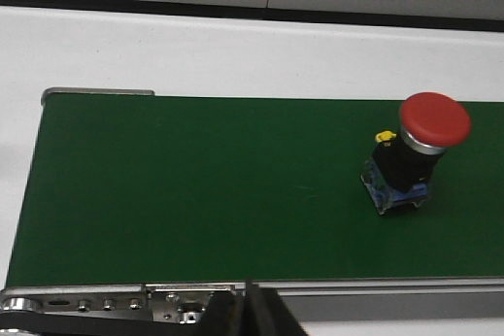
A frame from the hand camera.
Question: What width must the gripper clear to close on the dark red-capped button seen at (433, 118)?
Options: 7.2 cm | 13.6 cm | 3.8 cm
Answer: 3.8 cm

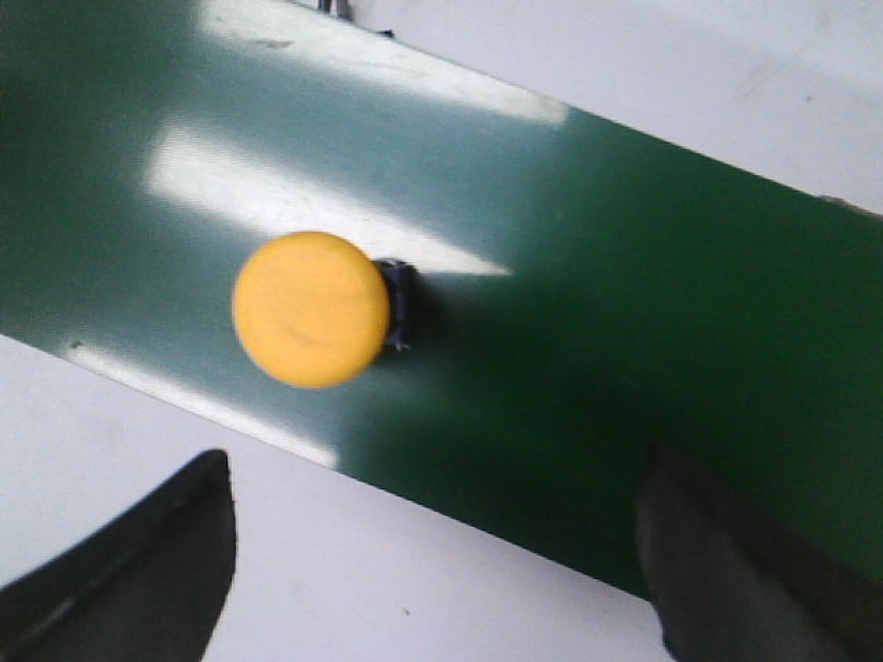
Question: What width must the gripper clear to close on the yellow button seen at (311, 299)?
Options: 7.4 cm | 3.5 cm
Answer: 3.5 cm

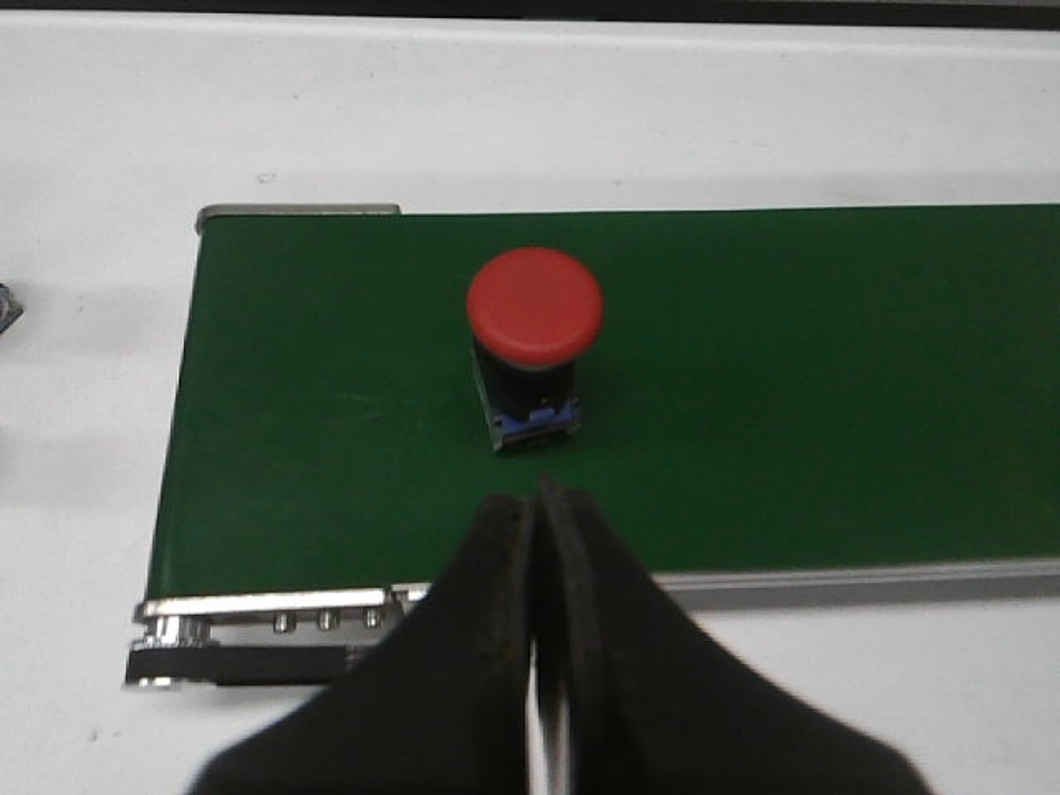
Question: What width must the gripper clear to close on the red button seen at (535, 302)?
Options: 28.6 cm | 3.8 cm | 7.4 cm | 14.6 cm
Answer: 3.8 cm

